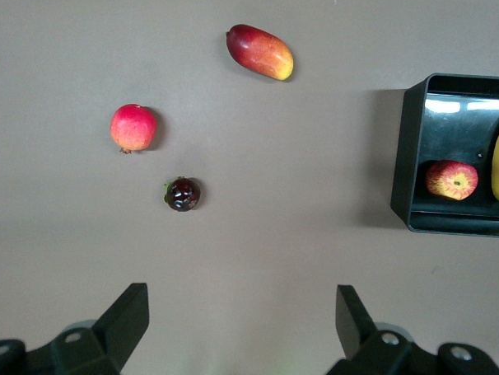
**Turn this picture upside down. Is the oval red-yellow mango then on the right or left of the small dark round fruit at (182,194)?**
left

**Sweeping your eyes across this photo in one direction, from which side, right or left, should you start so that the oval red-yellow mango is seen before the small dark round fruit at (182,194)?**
right

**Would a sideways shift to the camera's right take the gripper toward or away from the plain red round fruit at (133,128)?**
away from

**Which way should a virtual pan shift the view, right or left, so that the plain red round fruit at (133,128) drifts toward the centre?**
left

